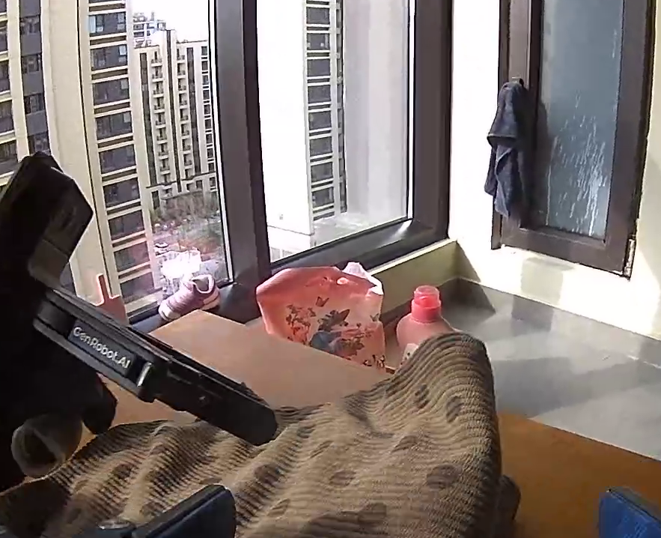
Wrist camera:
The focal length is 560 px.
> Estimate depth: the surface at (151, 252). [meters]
1.18
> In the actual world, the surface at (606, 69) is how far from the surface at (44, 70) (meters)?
1.30
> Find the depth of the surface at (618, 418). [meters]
1.13
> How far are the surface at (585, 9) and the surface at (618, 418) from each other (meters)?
1.06
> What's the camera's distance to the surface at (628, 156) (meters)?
1.29
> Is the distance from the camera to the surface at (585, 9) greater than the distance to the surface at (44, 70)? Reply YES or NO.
YES
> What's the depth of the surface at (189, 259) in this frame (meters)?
1.26
